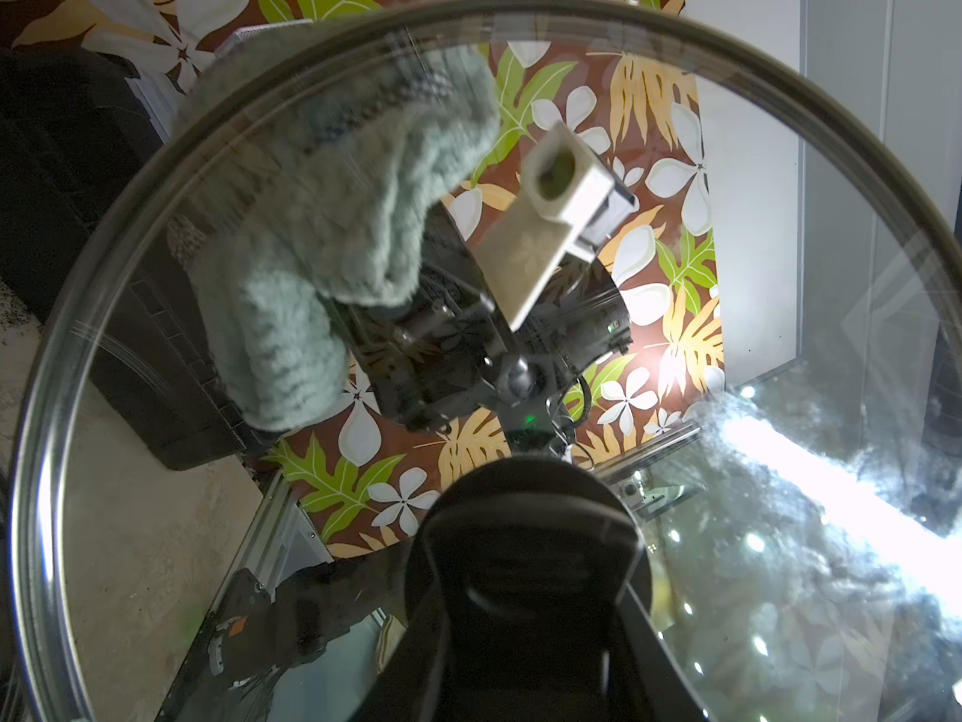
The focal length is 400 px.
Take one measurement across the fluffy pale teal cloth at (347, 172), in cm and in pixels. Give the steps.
True span ≈ 12.9 cm
Endpoints: (215, 362), (434, 50)
Span in the image = √((434 − 215)² + (362 − 50)²) = 381 px
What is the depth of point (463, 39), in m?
0.12
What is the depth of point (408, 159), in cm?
12.0
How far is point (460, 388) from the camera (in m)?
0.19
